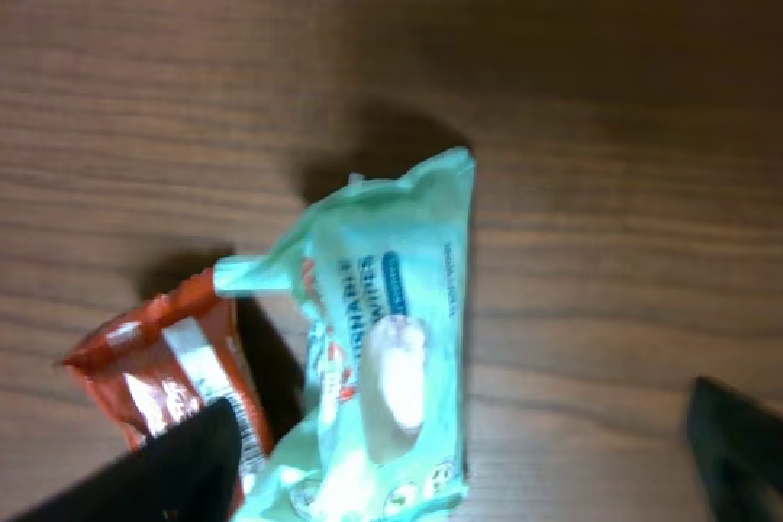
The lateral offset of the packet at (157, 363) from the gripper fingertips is 0.088 m to the left.
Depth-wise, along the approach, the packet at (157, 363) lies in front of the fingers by 0.042 m.
